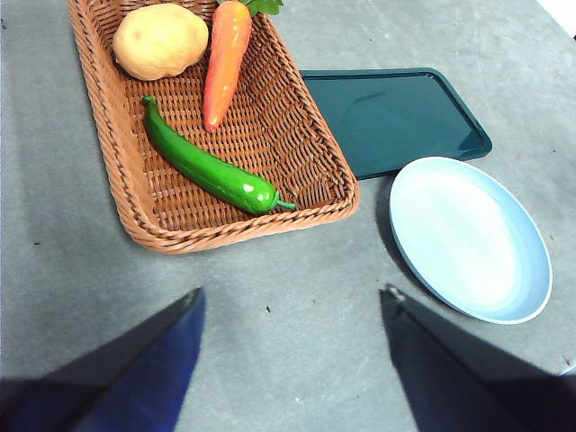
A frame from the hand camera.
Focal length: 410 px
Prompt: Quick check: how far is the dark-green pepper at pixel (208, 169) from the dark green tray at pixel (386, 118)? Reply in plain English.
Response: Close to 26.3 cm.

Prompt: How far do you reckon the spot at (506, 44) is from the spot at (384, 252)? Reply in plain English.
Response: My estimate is 56.3 cm.

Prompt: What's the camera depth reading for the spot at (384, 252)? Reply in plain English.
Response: The camera is 39.9 cm from the spot at (384, 252).

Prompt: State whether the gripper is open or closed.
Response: The gripper is open, with its two fingers apart.

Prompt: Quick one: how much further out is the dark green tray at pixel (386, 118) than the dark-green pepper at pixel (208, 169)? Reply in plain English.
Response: The dark green tray at pixel (386, 118) sits 16.7 cm further back.

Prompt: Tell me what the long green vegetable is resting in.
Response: The long green vegetable is resting in a brown wicker basket.

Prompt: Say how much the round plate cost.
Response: I can't tell its price from the photo.

